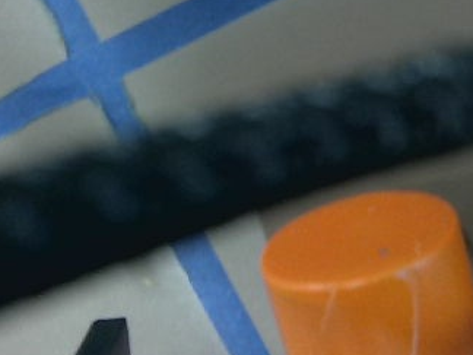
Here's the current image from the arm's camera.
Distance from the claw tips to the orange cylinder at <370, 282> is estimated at 3.2 cm.
